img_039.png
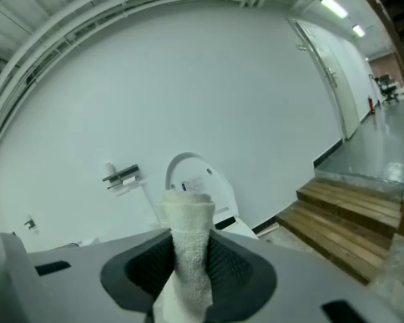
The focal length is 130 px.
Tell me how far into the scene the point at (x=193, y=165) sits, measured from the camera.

33.2 inches.

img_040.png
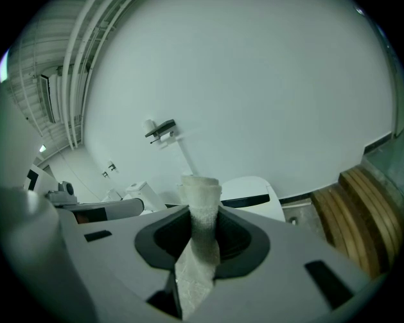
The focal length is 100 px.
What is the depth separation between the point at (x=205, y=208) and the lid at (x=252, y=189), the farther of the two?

16.6 inches.

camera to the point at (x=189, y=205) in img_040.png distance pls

3.9 inches.

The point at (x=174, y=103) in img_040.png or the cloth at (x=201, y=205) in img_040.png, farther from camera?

The point at (x=174, y=103) in img_040.png.

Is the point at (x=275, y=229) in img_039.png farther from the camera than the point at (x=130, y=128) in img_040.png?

Yes.

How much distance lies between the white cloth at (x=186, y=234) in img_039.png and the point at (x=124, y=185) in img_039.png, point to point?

36.3 inches.

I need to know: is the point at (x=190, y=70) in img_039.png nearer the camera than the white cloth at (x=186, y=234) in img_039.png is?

No.

